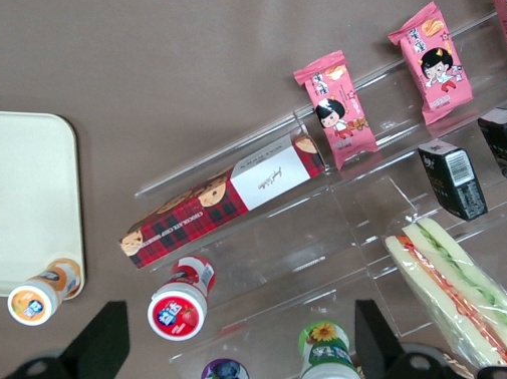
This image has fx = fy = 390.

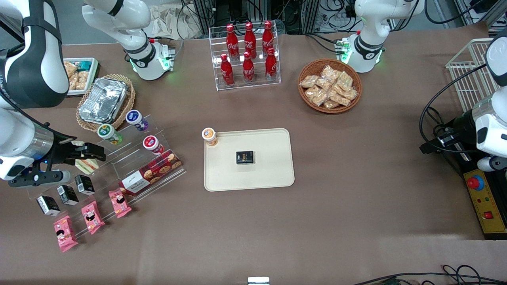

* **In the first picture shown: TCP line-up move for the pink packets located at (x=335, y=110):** 3.2 in right, 3.3 in up
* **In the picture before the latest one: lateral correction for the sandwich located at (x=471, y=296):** right
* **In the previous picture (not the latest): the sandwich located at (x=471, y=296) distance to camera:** 12.2 in
